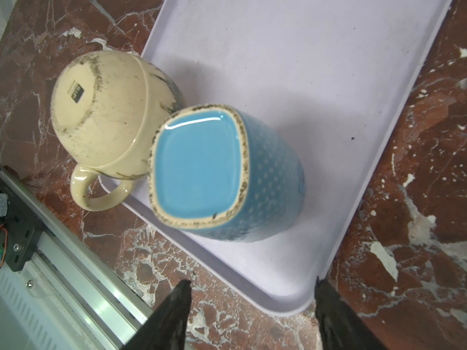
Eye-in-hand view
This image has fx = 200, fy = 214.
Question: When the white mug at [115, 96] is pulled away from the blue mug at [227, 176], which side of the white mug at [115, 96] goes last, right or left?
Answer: right

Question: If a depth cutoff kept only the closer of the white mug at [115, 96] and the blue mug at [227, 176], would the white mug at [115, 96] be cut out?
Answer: yes

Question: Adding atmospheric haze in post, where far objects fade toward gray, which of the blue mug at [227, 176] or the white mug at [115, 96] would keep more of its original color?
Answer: the blue mug

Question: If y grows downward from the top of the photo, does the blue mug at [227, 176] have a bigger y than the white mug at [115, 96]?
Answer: yes

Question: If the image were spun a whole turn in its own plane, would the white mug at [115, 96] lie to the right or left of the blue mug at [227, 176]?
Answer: left

